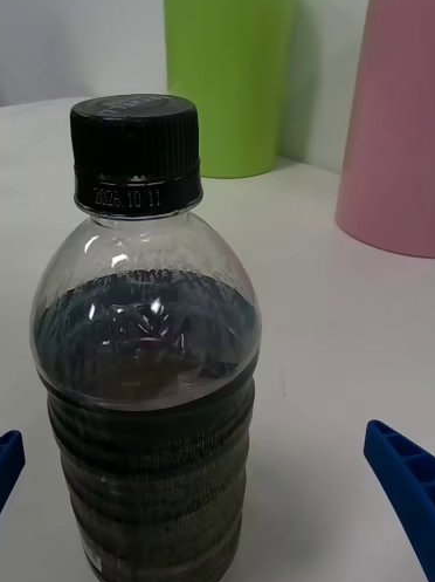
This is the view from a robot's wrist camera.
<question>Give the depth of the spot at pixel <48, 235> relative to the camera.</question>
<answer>Roughly 452 mm from the viewpoint.</answer>
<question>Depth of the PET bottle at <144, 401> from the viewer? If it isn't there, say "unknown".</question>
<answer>The camera is 113 mm from the PET bottle at <144, 401>.</answer>
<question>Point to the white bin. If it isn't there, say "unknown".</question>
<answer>unknown</answer>
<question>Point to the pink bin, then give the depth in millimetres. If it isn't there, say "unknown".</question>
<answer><413, 107>, 380 mm</answer>
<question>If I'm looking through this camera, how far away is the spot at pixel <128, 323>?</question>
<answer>Estimated at 112 mm.</answer>
